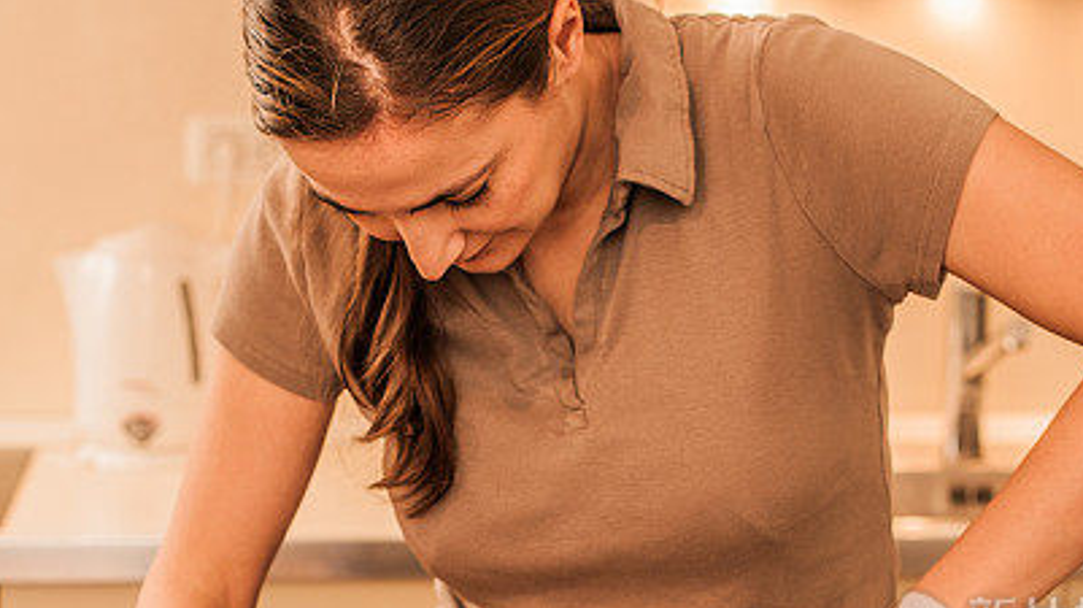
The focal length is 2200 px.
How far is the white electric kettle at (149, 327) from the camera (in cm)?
248.4
